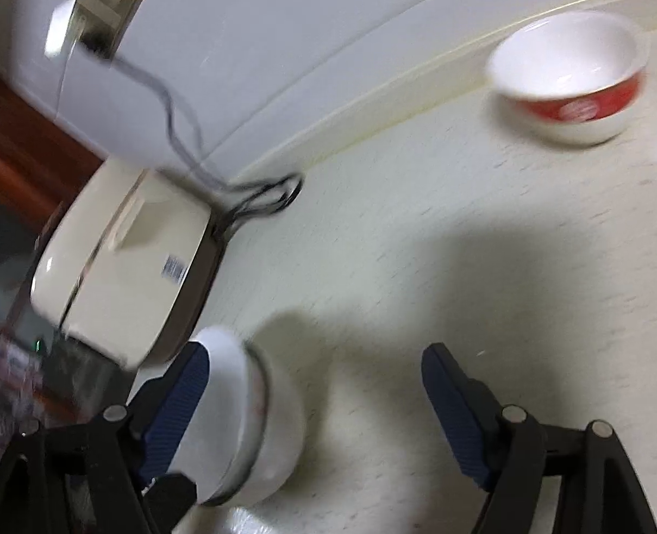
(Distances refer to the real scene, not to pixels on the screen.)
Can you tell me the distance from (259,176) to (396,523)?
1.422ft

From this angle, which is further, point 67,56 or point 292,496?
point 67,56

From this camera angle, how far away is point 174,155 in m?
0.463

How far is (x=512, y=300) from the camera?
157 millimetres

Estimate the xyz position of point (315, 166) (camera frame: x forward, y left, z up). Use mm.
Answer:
(400, 16, 124)

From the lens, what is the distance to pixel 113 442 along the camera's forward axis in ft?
0.196

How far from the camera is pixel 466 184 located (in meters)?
0.219

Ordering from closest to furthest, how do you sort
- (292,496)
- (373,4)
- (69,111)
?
(292,496) → (373,4) → (69,111)

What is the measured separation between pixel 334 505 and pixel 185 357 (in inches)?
5.30

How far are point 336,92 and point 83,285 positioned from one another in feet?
1.175

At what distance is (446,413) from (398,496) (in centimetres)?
9.2

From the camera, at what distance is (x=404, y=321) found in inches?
7.92

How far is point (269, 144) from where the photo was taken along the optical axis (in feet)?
1.343

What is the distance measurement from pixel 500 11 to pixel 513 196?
0.176 metres

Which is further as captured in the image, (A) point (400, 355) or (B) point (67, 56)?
(B) point (67, 56)

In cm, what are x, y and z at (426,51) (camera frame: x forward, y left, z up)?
(25.4, -9.3, 19.9)

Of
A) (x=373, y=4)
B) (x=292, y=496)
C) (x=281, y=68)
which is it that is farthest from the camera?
(x=281, y=68)

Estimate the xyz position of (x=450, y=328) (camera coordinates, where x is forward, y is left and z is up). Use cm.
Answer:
(17.7, -6.8, -3.4)

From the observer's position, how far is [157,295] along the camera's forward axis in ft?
1.189

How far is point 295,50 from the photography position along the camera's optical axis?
0.285 m

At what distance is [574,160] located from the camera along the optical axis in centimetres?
16.1

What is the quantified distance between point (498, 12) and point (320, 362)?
1.065ft

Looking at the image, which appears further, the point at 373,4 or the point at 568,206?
the point at 373,4
